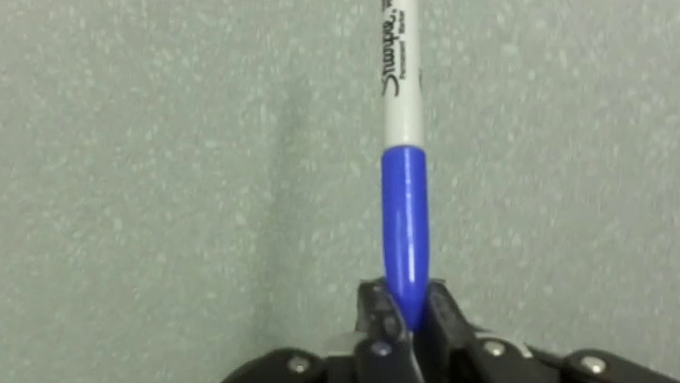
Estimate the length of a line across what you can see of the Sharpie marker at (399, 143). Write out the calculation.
Actual size ≈ 1.1 cm
Opposite edges: (384, 144), (423, 143)
Apparent size = √((423 − 384)² + (144 − 143)²) = 39 px
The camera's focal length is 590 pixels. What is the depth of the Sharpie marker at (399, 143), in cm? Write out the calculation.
Depth = focal length × actual size / apparent size = 590 × 1.1 / 39 = 16.6 cm
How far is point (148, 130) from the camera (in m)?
0.334
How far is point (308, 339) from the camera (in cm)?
35.2
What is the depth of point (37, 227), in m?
0.365
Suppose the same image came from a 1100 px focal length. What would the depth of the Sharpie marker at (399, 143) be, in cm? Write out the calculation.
Depth = focal length × actual size / apparent size = 1100 × 1.1 / 39 = 31.0 cm
